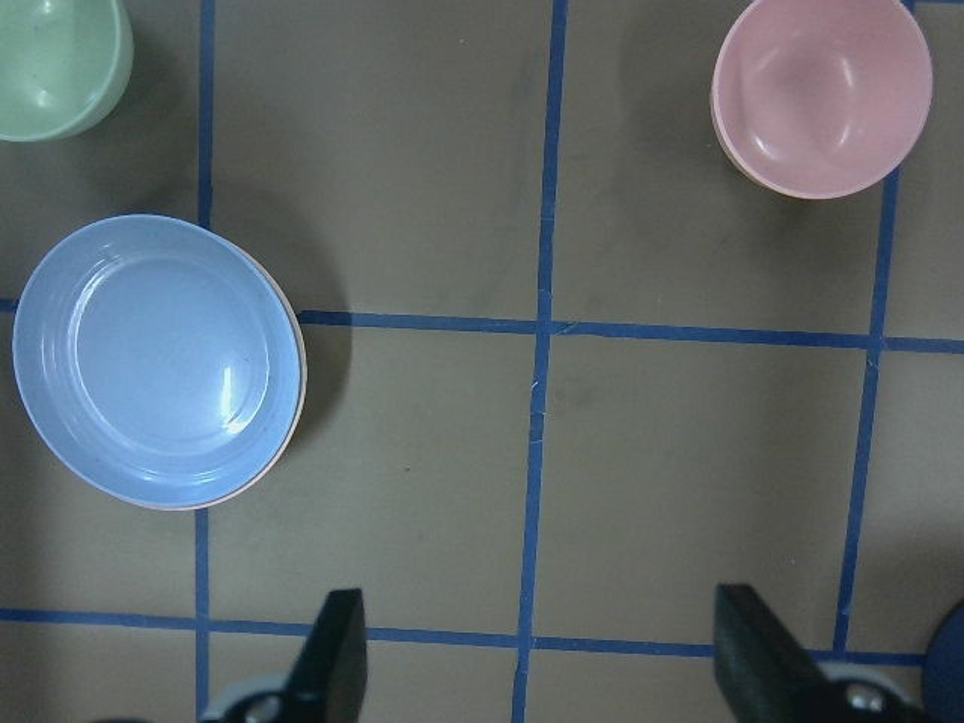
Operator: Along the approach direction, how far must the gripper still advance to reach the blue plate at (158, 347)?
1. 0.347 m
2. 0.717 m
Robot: 1. 0.347 m
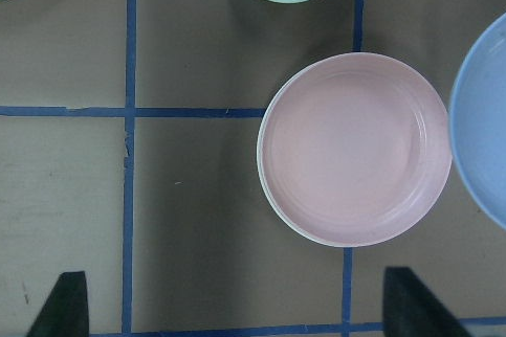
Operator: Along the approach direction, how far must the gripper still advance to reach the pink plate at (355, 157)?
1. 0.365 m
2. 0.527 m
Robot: 1. 0.365 m
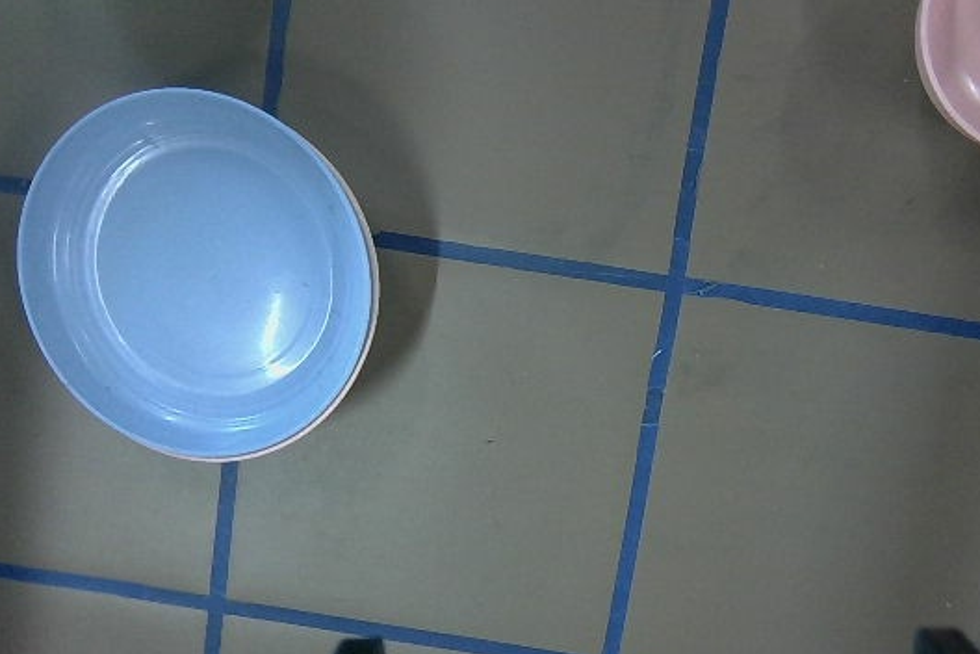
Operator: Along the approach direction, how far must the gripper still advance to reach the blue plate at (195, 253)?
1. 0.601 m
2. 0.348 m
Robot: 2. 0.348 m
